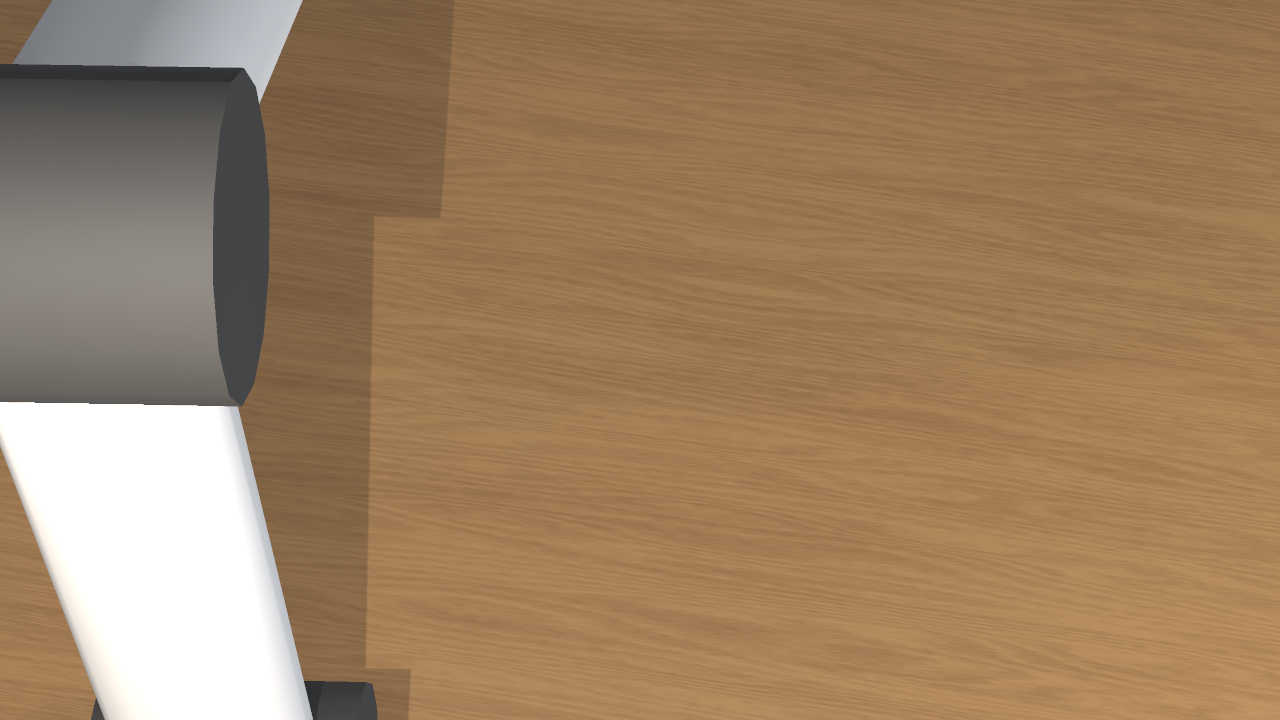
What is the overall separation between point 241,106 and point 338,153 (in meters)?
0.59

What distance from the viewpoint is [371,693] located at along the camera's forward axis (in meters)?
1.11

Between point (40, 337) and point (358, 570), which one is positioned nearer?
point (40, 337)

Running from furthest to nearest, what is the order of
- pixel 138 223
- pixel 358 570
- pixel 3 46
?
pixel 3 46
pixel 358 570
pixel 138 223

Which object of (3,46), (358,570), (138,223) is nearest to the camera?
(138,223)

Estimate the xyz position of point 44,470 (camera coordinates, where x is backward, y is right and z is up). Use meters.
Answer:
(-0.824, -0.182, -0.034)

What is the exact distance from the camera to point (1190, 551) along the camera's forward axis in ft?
4.20

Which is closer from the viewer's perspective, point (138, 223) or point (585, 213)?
point (138, 223)

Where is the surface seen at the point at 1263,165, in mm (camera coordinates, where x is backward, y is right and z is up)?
(-1357, 313, 98)

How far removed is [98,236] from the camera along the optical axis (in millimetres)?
733

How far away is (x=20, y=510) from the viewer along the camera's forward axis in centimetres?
129.6

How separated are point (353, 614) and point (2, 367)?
1.760 feet

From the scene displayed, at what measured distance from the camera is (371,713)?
1.11 m

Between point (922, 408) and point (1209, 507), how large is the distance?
144 millimetres

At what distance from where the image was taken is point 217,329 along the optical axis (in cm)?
74.1

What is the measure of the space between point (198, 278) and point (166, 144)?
3.8 centimetres

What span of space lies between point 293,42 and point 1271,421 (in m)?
0.53

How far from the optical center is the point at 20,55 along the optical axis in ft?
2.72

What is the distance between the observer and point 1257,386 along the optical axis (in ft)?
4.30

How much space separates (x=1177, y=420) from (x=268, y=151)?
1.549 feet

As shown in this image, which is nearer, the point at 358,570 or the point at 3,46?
the point at 358,570

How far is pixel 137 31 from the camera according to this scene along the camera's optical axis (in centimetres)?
82.0

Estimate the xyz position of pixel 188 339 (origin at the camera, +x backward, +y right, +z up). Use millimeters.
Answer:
(-742, -124, 6)
